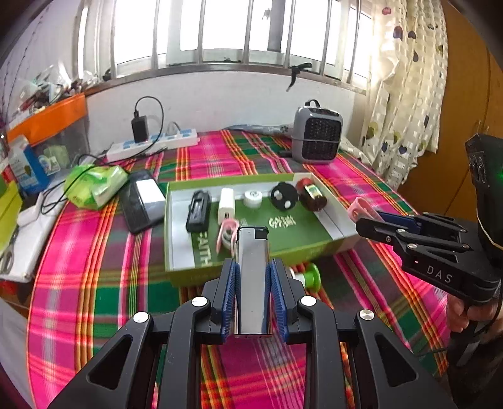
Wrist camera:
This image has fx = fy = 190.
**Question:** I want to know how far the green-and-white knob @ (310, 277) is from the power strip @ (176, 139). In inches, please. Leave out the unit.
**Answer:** 17.3

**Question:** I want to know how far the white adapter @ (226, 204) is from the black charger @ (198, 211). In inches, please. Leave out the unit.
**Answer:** 1.5

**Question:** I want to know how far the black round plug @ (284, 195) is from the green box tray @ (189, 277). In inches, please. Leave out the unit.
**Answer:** 7.1

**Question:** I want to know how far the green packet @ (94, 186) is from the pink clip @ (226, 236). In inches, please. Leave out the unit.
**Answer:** 9.7

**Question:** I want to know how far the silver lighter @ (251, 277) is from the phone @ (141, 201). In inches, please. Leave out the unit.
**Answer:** 9.8

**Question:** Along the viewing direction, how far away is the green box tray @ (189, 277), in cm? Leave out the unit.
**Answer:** 17.3

